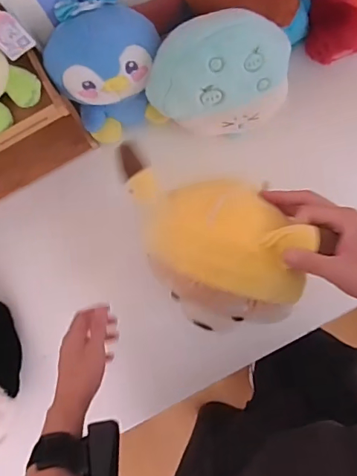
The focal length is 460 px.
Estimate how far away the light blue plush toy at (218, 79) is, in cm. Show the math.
Edges: (146, 81), (287, 81)
Actual size ≈ 19.7 cm
Size in pixels = 287 - 146 = 141 px
Distance from the camera = focal length * actual size / size in pixels = 460 * 19.7 / 141 = 64.3 cm
